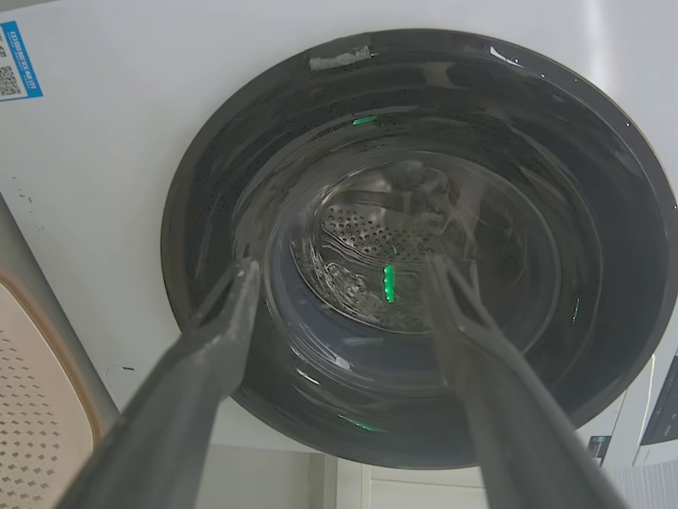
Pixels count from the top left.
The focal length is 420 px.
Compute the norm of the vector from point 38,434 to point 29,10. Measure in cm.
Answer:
43.9
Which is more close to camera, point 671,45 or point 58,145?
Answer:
point 671,45
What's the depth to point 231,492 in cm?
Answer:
101.8
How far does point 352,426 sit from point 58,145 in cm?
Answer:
46.6
